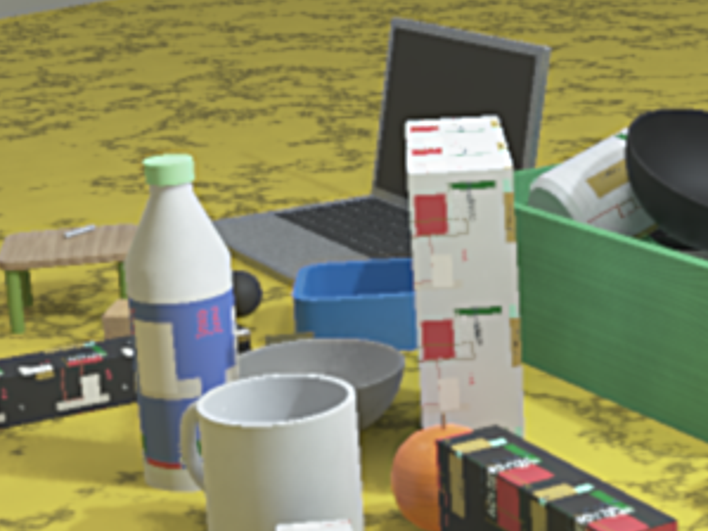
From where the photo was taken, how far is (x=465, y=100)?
5.865ft

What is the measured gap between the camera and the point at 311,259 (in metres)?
1.713

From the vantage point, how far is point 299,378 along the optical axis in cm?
113.3

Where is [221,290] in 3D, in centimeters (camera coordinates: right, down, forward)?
(-8.3, 1.5, 119.1)

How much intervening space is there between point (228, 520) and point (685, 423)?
334mm

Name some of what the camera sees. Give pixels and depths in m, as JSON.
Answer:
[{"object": "bottle", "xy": [176, 316], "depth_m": 1.179}]

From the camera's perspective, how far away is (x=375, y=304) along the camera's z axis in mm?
1456

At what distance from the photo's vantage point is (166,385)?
3.909 ft

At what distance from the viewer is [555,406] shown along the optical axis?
4.312ft

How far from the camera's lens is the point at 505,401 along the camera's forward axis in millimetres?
1148

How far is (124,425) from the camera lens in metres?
1.342

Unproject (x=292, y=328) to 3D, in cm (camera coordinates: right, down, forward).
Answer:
(-5.0, 5.1, 154.7)
